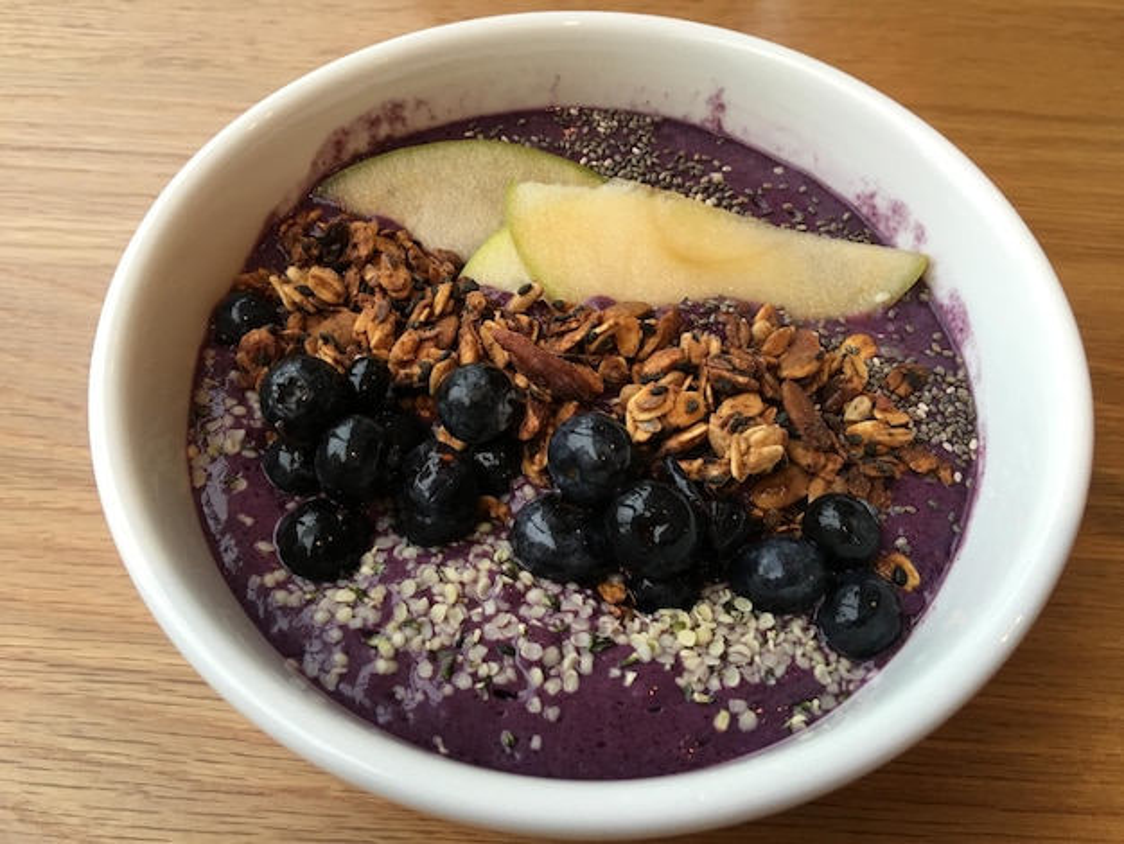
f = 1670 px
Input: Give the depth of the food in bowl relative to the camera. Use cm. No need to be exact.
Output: Estimated at 27 cm.
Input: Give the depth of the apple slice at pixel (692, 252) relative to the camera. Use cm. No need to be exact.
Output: Estimated at 30 cm.
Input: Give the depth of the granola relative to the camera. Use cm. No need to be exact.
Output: Estimated at 28 cm.
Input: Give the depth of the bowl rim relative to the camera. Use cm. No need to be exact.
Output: Estimated at 23 cm.
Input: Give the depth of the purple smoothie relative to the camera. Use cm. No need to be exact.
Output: Estimated at 26 cm.
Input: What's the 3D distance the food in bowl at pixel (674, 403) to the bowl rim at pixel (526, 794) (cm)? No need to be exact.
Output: About 7 cm, straight-line.
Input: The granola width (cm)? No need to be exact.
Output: Somewhere near 3 cm.
